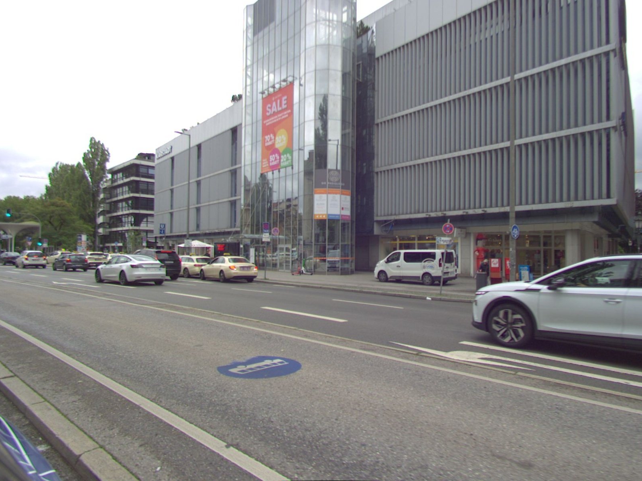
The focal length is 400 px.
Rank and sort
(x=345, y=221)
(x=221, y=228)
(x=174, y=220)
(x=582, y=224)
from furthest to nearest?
(x=174, y=220) > (x=221, y=228) > (x=345, y=221) > (x=582, y=224)

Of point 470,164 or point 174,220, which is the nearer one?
point 470,164

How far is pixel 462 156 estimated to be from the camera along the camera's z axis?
26.9 m

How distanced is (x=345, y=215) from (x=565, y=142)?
1518 cm

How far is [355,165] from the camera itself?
32.4 meters

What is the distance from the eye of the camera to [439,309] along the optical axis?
11591 millimetres

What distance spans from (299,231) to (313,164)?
530 centimetres

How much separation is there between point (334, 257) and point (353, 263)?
2668 mm

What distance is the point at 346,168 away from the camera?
35.9 meters

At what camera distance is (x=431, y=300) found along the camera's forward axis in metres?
14.0

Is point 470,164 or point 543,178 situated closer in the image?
point 543,178

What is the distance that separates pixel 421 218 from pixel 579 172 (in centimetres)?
1111

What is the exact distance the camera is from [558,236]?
32.2m

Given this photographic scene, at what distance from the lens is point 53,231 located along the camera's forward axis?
61968 mm

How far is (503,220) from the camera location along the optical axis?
83.5 ft

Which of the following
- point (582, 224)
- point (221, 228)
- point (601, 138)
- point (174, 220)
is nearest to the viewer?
point (601, 138)

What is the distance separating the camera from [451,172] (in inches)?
1087

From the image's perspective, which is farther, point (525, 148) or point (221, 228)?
point (221, 228)

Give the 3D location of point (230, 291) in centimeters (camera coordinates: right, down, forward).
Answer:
(-363, 199, 1626)

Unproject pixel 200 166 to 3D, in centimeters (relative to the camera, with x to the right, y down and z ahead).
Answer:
(-1795, -1080, 6033)

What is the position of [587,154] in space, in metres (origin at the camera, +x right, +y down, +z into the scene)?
(14.79, -4.64, 21.83)

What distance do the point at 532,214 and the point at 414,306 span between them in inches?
633

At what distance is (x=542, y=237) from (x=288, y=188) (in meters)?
21.3
